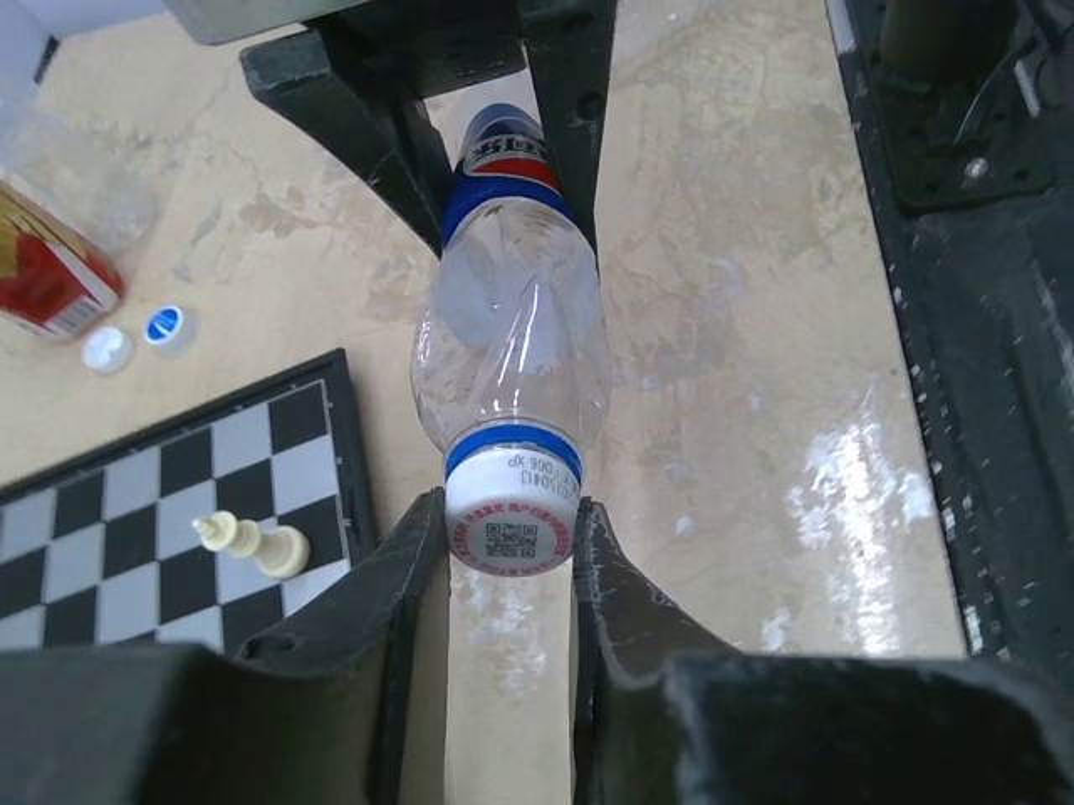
Operator: I'd like the distance from the camera to the chessboard at (106,562). Use centimetres.
Robot: Approximately 35.0 centimeters.
Operator: I'd like the distance from the camera to the white cap at (512,498). Use centimetres.
Robot: Approximately 12.9 centimeters.
Operator: To grasp the white cap at (512,498), what opening width is needed? Use centimetres.
Robot: I'd put it at 2.6 centimeters.
